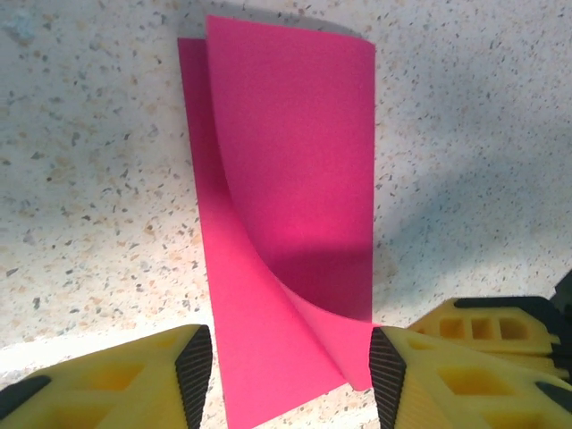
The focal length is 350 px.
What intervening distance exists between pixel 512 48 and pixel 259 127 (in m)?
0.202

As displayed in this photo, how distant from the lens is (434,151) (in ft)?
0.709

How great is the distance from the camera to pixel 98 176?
0.430 feet

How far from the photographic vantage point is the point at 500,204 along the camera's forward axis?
0.853ft

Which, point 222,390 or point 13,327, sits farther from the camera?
point 222,390

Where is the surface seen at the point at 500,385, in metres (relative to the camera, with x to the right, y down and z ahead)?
(0.038, 0.031, 0.061)

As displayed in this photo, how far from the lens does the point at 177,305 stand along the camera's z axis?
0.153 metres

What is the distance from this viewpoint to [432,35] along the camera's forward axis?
20.1 cm

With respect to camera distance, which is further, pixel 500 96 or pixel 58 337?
pixel 500 96

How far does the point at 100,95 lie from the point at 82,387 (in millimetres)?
105

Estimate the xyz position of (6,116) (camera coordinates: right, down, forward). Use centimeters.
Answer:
(-9.4, -3.3, 11.5)

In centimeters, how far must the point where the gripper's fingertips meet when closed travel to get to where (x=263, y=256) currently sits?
7.7

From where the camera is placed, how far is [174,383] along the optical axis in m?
0.067

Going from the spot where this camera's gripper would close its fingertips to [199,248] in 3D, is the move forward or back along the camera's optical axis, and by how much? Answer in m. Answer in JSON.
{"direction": "forward", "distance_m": 0.061}

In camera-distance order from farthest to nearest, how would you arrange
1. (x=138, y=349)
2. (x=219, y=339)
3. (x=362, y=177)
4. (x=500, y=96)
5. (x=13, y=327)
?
(x=500, y=96), (x=362, y=177), (x=219, y=339), (x=13, y=327), (x=138, y=349)

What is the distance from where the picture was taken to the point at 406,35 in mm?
191

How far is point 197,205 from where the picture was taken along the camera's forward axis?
0.151 metres

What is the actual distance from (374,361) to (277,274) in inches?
3.50

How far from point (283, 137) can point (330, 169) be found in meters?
0.031

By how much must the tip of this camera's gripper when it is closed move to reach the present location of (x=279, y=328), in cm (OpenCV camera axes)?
(-0.5, 2.5, 8.7)

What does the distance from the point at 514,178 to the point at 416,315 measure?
132 millimetres

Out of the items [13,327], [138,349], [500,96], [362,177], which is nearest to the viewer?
[138,349]

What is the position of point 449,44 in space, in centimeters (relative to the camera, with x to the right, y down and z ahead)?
(9.9, -10.3, 20.8)

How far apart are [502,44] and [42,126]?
0.887 feet

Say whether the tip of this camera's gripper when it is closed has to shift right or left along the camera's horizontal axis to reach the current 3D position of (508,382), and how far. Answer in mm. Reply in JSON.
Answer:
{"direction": "right", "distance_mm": 38}

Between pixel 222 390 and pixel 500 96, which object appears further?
pixel 500 96

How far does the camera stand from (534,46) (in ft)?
0.817
